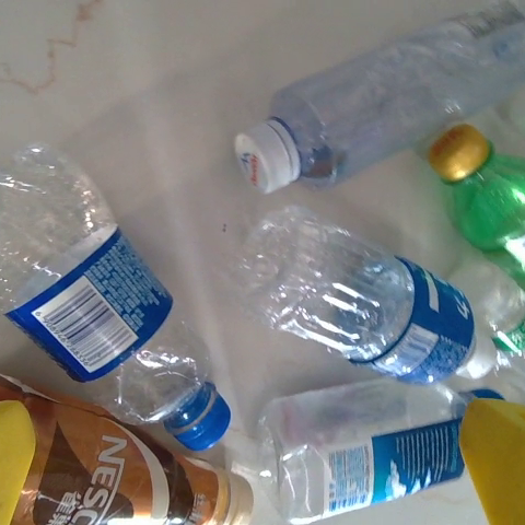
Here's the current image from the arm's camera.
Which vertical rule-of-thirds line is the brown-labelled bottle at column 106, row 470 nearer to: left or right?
left
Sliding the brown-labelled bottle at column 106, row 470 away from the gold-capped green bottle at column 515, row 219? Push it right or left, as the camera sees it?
left
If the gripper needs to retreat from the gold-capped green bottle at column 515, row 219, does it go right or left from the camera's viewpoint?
left
